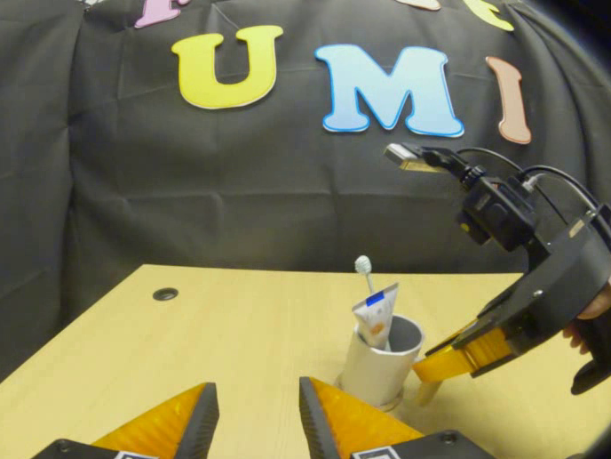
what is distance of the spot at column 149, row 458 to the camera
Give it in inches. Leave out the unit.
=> 2.0
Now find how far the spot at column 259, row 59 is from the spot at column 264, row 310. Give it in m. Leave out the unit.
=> 0.835
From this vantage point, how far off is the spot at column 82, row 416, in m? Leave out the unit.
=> 0.203
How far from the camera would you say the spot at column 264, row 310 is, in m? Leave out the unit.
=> 0.520
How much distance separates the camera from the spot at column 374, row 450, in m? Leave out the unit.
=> 0.064
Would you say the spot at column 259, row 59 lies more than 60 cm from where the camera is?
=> Yes.
